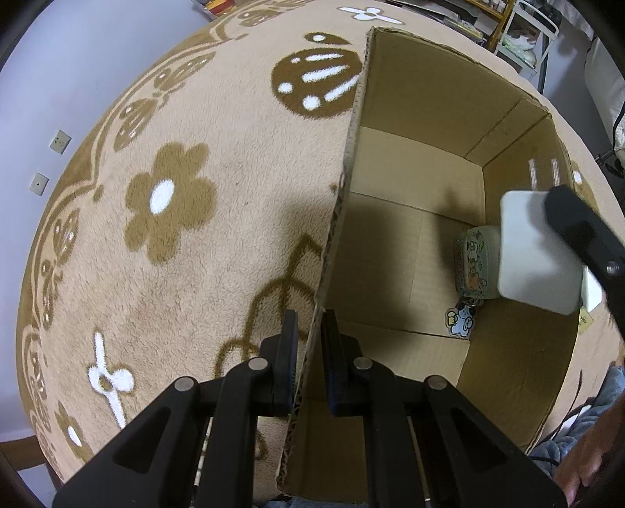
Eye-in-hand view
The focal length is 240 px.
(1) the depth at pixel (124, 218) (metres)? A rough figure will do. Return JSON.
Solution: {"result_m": 0.19}
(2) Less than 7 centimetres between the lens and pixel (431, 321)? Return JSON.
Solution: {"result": false}
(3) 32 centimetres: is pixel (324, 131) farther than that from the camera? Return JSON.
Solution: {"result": false}
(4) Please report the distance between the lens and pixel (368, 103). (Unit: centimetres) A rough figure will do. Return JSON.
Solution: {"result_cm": 16}
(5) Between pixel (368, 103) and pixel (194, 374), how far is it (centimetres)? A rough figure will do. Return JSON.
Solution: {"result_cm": 26}
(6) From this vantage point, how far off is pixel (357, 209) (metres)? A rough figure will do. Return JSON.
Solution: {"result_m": 0.18}
